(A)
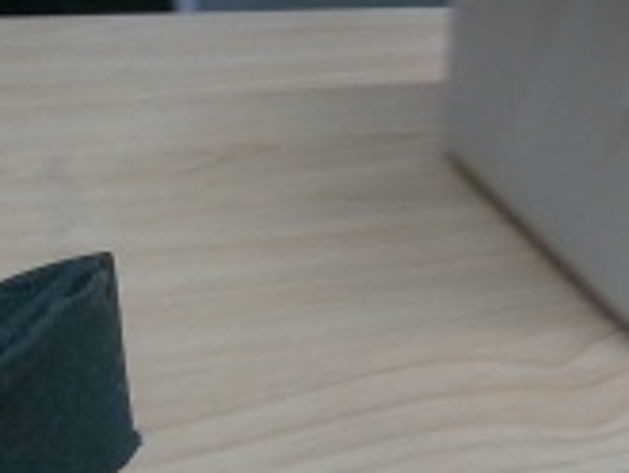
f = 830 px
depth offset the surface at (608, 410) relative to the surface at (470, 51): -0.097 m
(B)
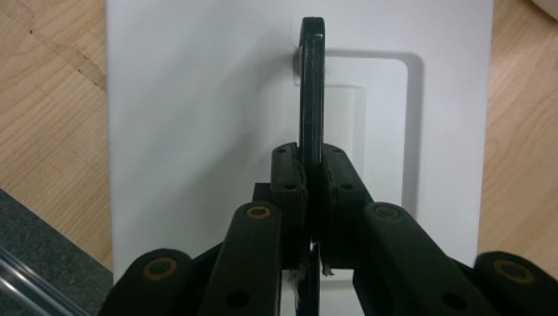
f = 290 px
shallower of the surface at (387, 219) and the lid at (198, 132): the surface at (387, 219)
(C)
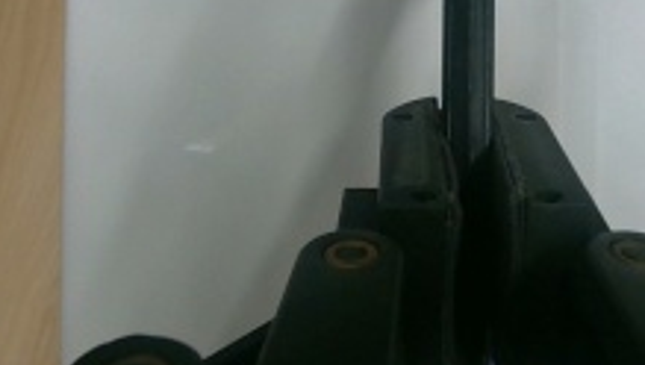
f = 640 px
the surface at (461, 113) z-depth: 0.095 m
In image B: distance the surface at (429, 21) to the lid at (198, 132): 0.141 m
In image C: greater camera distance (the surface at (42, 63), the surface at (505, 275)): the surface at (42, 63)
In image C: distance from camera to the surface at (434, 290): 0.081 m
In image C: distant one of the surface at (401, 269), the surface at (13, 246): the surface at (13, 246)
